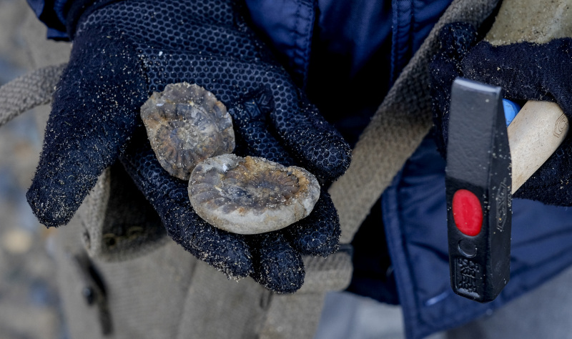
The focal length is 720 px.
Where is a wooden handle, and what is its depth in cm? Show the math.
Pixel: (535, 138)
Endpoints: (512, 192), (551, 102)
Span in the image = √((551 - 512)² + (192 - 102)²) = 98 px
True span ≈ 4.5 cm
Depth = focal length × true span / span in the image = 720 × 4.5 / 98 = 33.1 cm
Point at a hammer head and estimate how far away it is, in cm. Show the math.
Pixel: (477, 192)
Endpoints: (475, 82), (480, 301)
Span in the image = √((480 - 475)² + (301 - 82)²) = 219 px
True span ≈ 9.3 cm
Depth = focal length × true span / span in the image = 720 × 9.3 / 219 = 30.6 cm
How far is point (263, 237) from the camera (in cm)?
35.3
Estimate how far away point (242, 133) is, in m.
0.39
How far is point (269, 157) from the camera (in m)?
0.38
